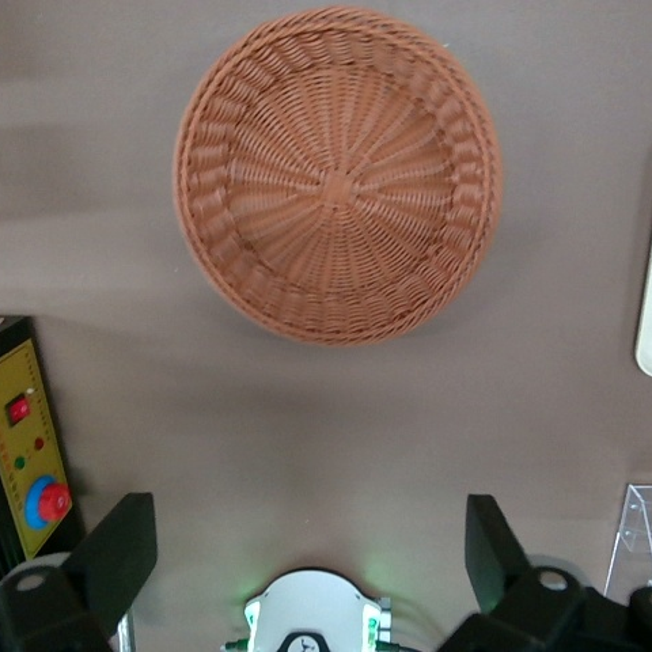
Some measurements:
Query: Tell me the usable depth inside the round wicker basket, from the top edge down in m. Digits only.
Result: 0.05
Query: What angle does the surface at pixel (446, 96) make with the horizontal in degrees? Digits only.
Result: 63
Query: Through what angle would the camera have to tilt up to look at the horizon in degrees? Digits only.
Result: 68
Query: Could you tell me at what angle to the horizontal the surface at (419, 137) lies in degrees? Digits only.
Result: 2
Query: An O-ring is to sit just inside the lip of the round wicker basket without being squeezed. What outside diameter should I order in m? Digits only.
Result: 0.27
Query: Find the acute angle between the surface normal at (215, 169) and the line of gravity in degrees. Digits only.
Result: 54
